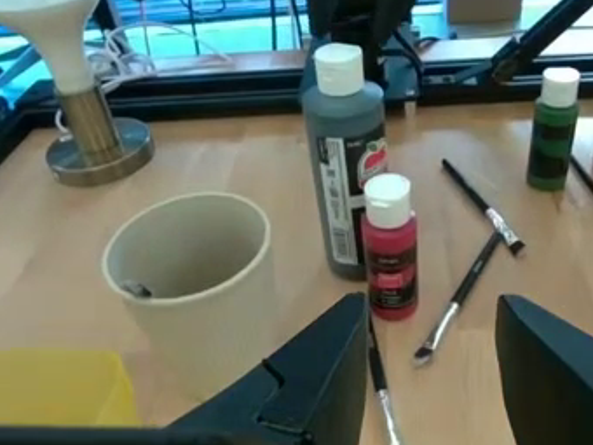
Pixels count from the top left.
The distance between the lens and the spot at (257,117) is 62.1 cm.
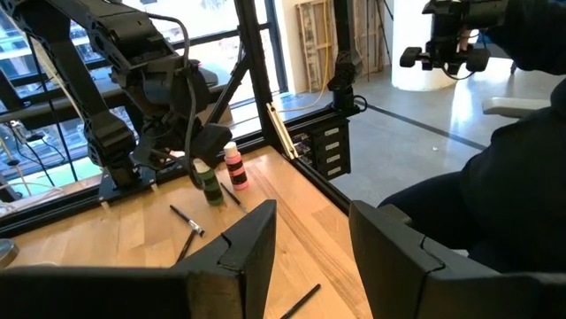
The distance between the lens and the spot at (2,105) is 90.1 cm.
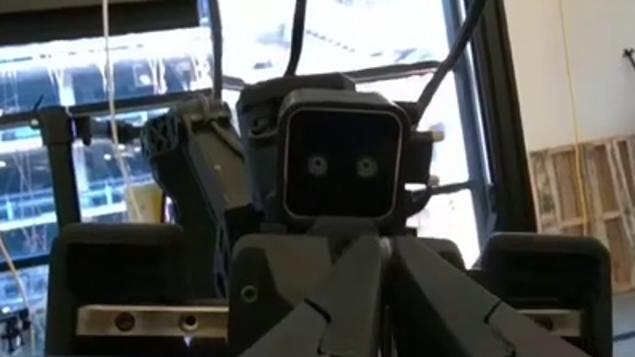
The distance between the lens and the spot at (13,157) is 308.7 cm.
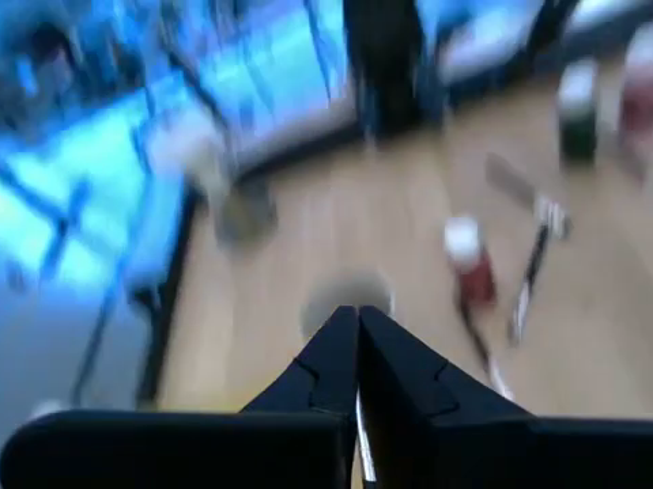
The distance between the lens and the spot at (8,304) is 253.0 cm.
